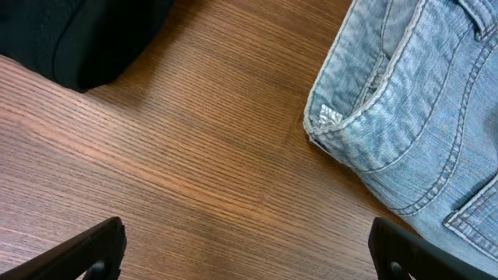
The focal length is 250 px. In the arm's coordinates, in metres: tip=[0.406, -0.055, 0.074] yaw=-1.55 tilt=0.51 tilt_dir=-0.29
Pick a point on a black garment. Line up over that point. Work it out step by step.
Black garment: pixel (76, 40)
Where the gripper would land: (227, 191)
Error right in the picture ≈ -0.075 m
Error up in the picture ≈ 0.081 m
Picture right, in the arm's axes = (cos(yaw), sin(yaw)) = (cos(-1.55), sin(-1.55)) = (0.021, -1.000)
Picture up, in the arm's axes = (-sin(yaw), cos(yaw)) = (1.000, 0.021)
Move = error right × picture right + error up × picture up = -0.075 × (0.021, -1.000) + 0.081 × (1.000, 0.021) = (0.079, 0.077) m
Target = tip + move = (0.406, -0.055) + (0.079, 0.077) = (0.485, 0.022) m
Length of the move = √(0.079² + 0.077²) = 0.110 m
Lined up before the move (within 0.02 m)? 0.110 ≥ 0.02, so no
